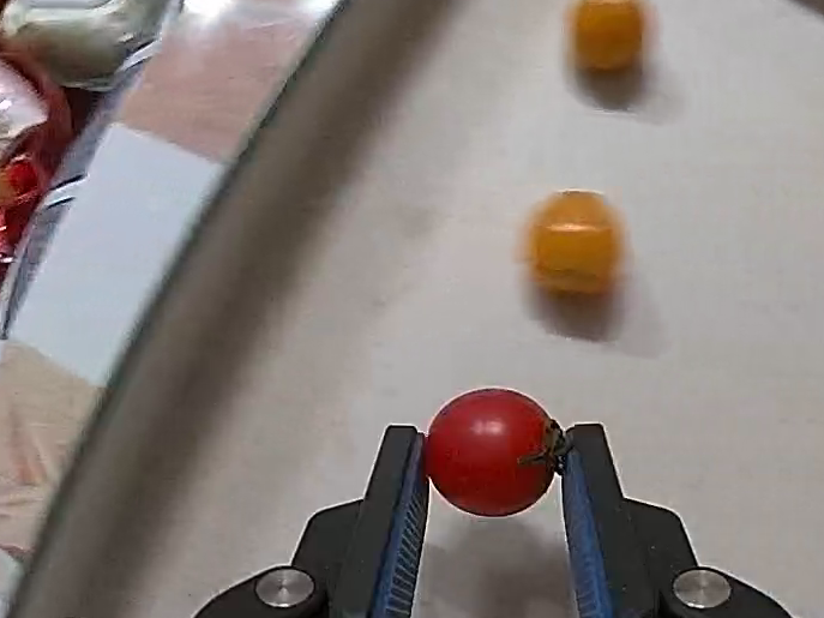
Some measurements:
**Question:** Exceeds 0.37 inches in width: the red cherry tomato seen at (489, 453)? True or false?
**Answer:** True.

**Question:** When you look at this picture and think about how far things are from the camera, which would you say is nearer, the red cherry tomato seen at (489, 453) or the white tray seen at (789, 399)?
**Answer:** The red cherry tomato sits closer.

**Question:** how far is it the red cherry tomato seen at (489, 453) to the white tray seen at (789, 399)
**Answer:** Roughly 84 millimeters.

